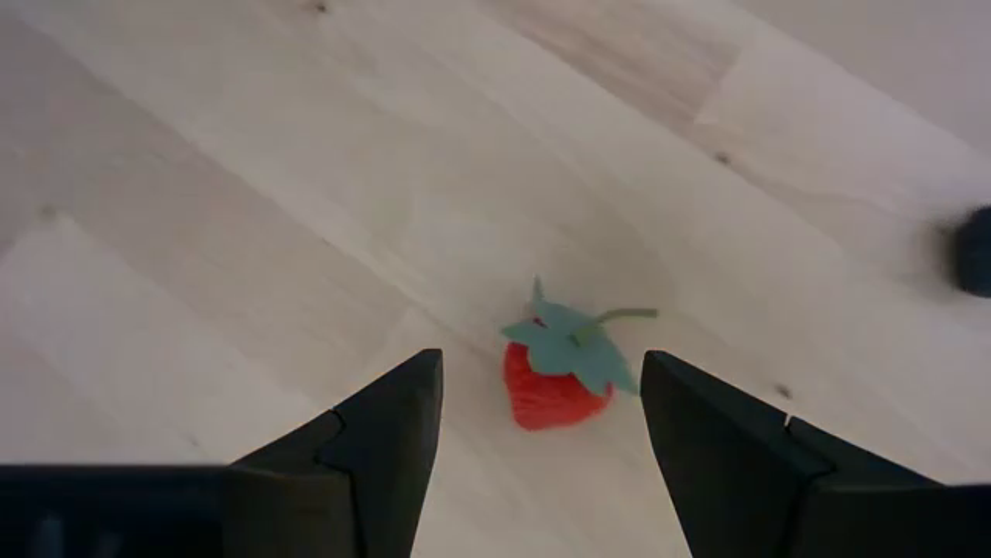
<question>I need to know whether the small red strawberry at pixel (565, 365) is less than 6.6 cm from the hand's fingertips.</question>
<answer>Yes.</answer>
